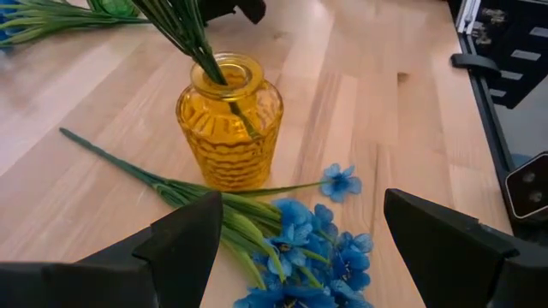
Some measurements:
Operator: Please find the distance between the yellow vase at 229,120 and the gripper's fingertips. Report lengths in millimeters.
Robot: 88 mm
